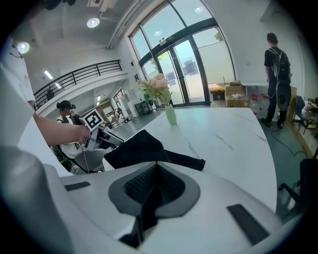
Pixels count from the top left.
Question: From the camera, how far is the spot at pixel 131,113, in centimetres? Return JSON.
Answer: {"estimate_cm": 439.1}

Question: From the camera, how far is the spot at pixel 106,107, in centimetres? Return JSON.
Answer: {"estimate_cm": 497.9}

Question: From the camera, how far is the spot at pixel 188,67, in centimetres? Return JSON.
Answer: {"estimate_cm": 212.5}

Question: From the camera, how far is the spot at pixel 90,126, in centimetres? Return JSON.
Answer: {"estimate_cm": 21.6}

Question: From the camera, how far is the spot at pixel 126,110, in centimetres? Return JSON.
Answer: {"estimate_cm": 435.8}

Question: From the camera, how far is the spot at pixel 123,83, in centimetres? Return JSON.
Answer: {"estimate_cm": 431.4}

